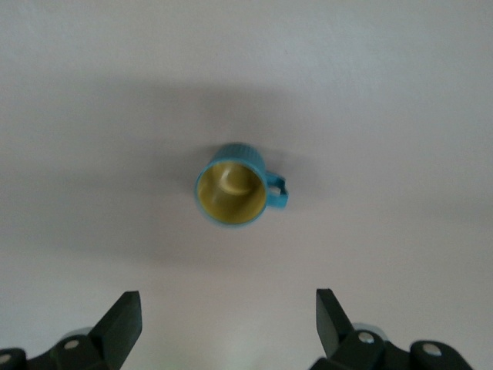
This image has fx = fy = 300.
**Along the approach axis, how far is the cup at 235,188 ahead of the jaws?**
I'd say 10.6 inches.

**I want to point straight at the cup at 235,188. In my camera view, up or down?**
Go up to aim at the cup at 235,188.

